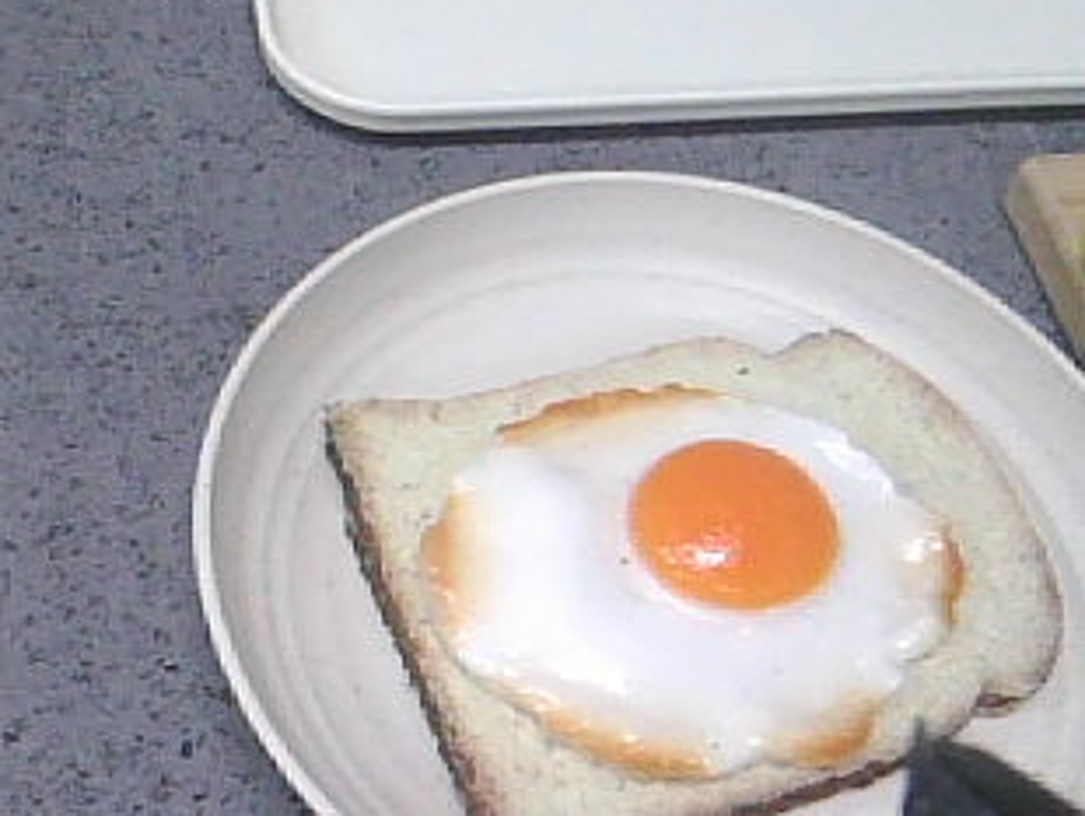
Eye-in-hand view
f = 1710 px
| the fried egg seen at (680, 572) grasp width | 9.0 centimetres |
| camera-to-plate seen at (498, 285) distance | 39.5 centimetres |
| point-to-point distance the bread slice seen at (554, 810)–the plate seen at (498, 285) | 13.4 centimetres |
